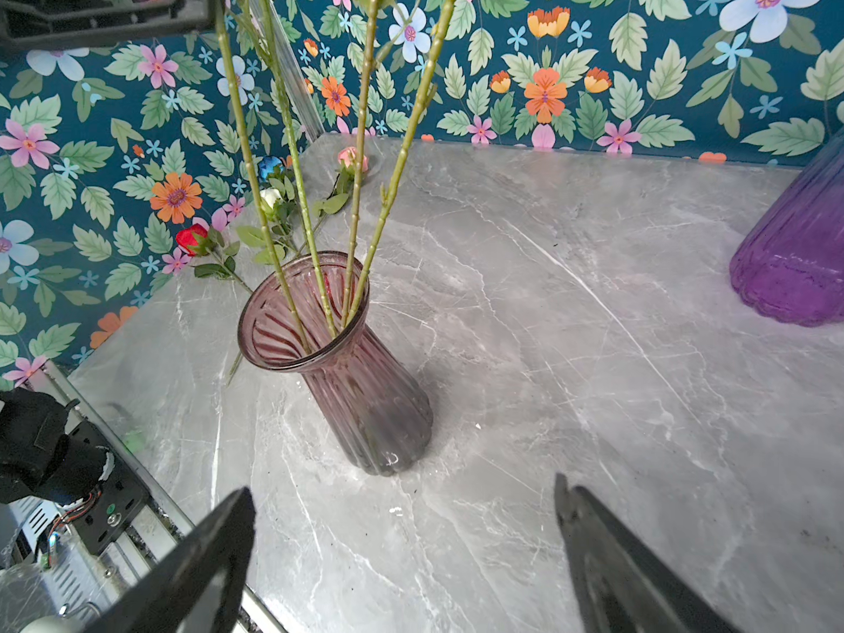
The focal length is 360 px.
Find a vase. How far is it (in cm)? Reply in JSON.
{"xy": [373, 402], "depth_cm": 30.1}
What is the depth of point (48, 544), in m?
0.42
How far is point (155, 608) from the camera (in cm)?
6.7
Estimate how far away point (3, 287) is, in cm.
60.1
